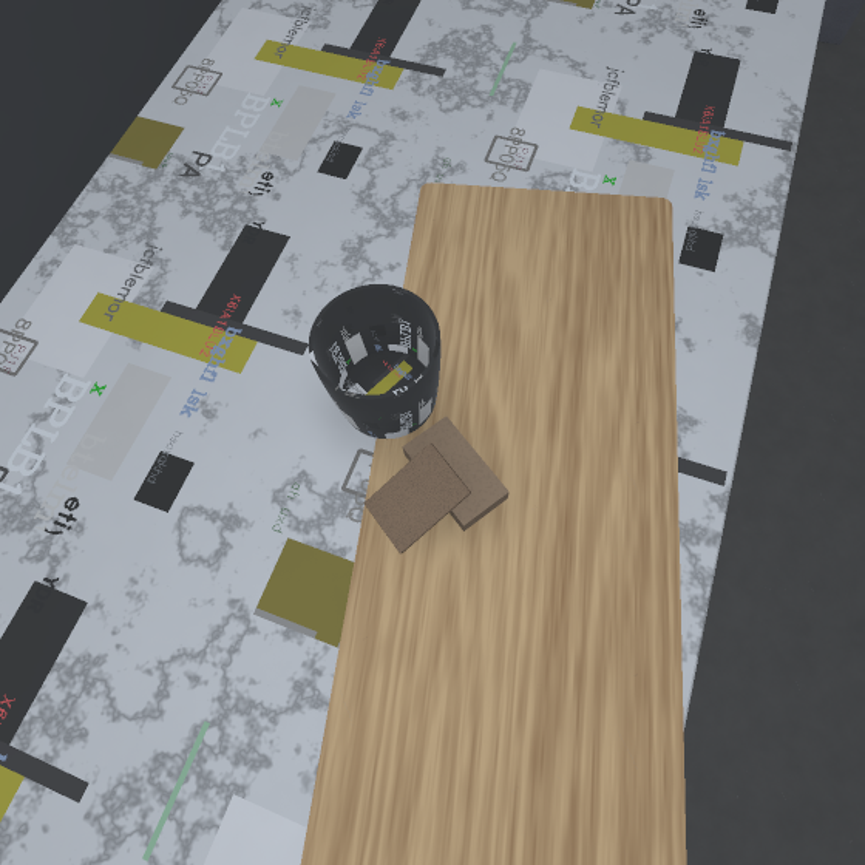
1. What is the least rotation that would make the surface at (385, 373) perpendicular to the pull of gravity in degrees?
0
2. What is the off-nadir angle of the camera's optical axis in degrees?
22
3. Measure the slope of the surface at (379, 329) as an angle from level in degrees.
85
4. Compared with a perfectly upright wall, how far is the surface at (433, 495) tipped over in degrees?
68
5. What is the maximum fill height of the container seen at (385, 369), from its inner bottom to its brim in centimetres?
8.7
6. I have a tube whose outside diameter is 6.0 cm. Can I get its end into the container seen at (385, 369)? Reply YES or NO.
YES.
